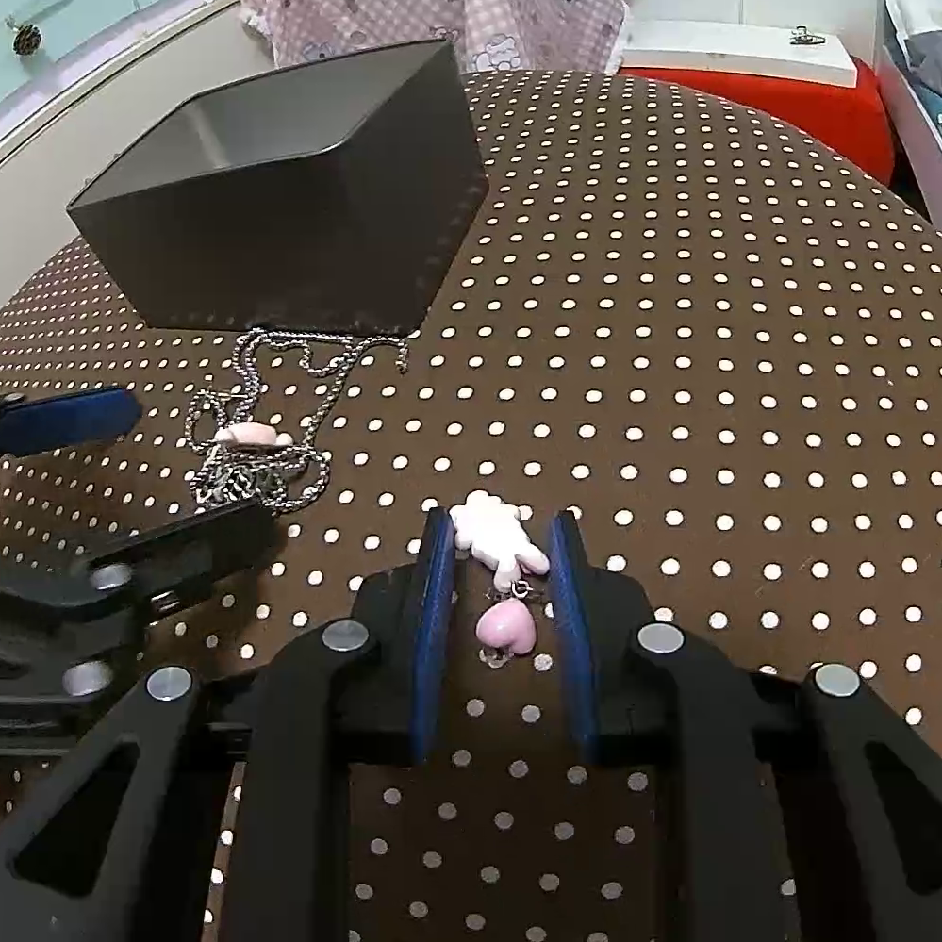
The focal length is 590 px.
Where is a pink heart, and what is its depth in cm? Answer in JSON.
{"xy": [504, 630], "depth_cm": 11.3}
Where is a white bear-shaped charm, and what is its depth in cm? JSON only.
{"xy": [495, 531], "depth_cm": 12.8}
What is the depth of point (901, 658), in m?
0.093
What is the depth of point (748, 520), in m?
0.124
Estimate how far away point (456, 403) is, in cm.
16.3
